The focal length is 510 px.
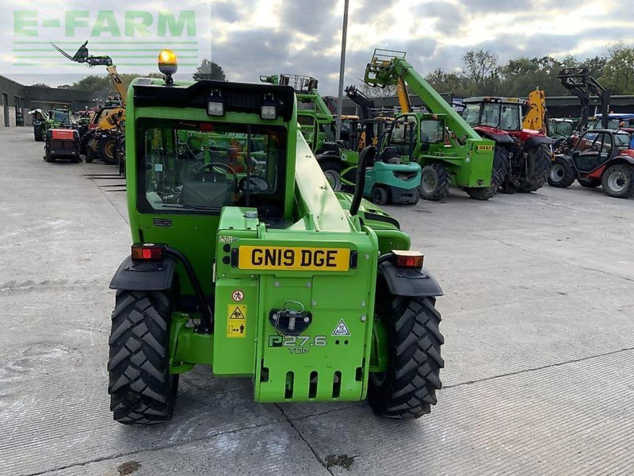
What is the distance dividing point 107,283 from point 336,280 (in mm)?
3730

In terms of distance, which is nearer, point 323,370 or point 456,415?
point 323,370

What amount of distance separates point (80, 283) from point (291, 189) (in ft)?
10.7

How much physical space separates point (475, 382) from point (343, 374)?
1.53 meters

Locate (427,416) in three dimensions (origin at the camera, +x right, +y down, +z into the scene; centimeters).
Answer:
(73, 117, 335)

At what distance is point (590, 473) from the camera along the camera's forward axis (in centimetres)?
288

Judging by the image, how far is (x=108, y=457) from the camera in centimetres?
276

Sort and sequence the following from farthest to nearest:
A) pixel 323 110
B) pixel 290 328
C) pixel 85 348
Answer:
pixel 323 110 → pixel 85 348 → pixel 290 328

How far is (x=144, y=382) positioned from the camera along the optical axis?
284cm

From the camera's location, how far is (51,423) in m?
3.07

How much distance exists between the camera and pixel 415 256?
3139mm

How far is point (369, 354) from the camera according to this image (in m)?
2.84

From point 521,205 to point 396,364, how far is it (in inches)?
445

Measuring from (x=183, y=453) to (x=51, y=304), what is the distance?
2.83 meters

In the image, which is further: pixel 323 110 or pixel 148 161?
pixel 323 110

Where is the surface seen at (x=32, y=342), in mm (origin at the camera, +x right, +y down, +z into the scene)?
(-2283, 841, 4090)

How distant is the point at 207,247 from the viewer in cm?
351

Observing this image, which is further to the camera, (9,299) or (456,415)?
(9,299)

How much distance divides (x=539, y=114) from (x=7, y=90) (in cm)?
5196

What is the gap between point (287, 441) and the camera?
117 inches

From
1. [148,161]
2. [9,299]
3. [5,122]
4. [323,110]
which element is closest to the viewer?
[148,161]

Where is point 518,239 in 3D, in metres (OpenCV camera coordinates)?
(3.53, 0.03, 8.91)

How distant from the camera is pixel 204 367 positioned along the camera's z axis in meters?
3.79
